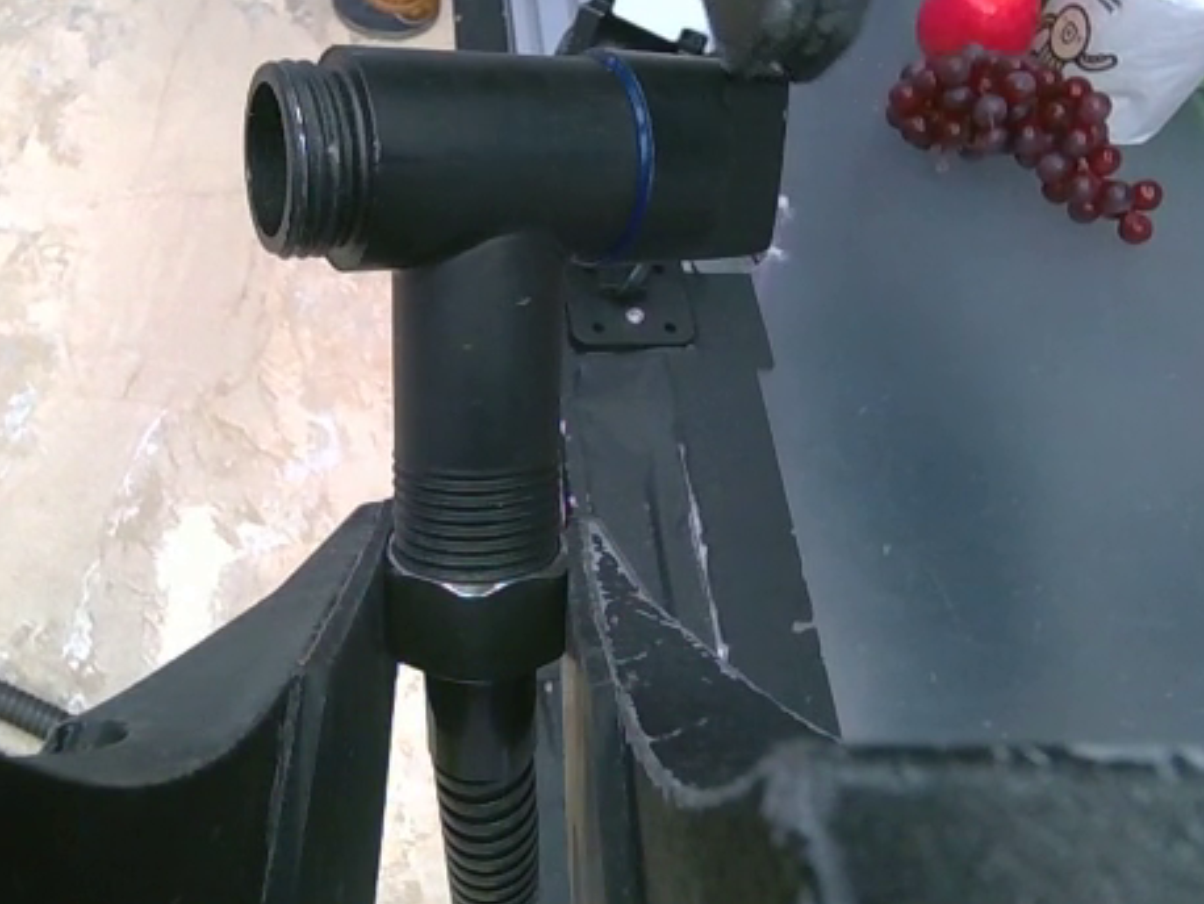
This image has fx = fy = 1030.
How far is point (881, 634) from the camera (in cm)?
48.8
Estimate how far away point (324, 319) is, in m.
0.550
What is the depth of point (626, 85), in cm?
11.5
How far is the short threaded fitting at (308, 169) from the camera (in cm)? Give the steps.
Real size ≈ 2.0 cm
Edges: (308, 64), (308, 256)
Size in pixels = 256 - 64 = 192 px
Depth = focal length · real size / size in pixels = 1030 · 2.0 / 192 = 10.7 cm
